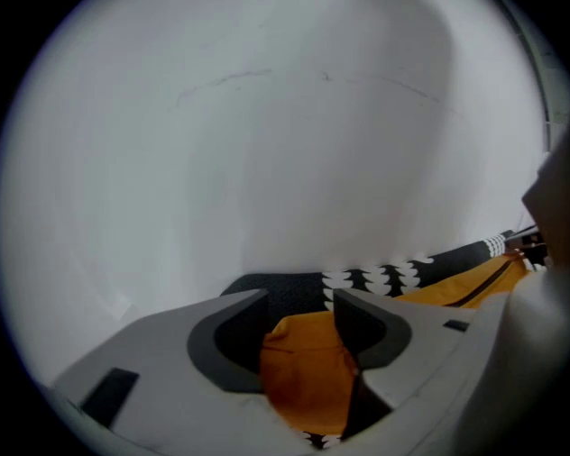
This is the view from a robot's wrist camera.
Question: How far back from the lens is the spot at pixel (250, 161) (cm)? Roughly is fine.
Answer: Approximately 14 cm.

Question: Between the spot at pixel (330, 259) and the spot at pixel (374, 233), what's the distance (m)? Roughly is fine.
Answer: About 0.07 m apart.

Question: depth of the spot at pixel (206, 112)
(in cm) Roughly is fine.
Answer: Looks like 12 cm.

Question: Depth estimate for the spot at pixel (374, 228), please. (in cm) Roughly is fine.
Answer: Around 17 cm.

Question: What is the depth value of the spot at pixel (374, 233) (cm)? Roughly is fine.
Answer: Looks like 17 cm.

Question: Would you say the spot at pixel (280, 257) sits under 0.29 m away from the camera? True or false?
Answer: true

